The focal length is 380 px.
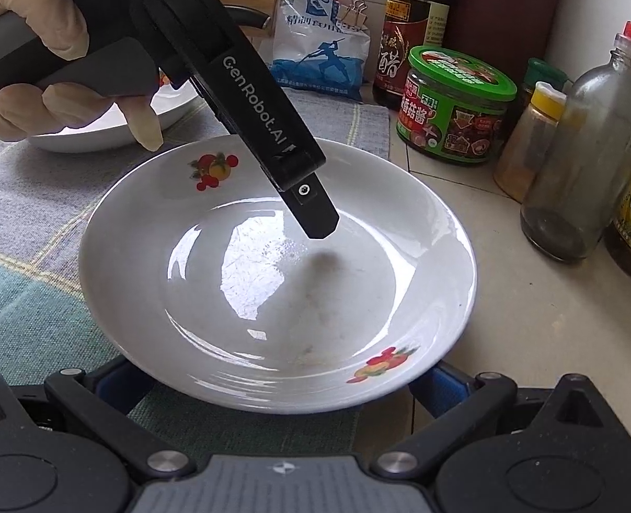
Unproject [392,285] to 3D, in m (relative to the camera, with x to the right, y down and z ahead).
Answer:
(0.034, 0.013, 0.170)

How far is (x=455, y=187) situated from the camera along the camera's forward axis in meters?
0.29

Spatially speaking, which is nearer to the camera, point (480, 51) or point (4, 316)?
point (4, 316)

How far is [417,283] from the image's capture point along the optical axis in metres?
0.17

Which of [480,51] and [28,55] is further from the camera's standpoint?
[480,51]

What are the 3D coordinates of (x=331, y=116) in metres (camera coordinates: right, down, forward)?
(0.017, -0.134, 0.356)

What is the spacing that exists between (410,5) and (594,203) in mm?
258

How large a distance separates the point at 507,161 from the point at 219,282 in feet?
0.86

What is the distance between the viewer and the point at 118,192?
157 mm

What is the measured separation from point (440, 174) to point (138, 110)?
0.23 metres

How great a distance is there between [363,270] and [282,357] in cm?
5.7

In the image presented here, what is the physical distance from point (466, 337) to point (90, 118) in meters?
0.21

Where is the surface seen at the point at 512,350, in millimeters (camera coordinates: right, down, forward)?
(104, 49, 182)

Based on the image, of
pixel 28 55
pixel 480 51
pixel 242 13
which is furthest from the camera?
pixel 242 13

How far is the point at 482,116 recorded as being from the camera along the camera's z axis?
28.9 cm

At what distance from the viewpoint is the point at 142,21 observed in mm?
108

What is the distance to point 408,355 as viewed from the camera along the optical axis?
0.416 feet

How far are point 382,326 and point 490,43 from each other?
350mm

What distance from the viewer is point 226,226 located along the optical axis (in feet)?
0.61

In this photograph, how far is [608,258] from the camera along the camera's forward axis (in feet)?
0.85

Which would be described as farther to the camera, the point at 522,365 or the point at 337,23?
the point at 337,23

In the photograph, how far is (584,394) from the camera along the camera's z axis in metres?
0.07

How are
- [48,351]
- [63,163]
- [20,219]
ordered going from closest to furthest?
1. [48,351]
2. [20,219]
3. [63,163]
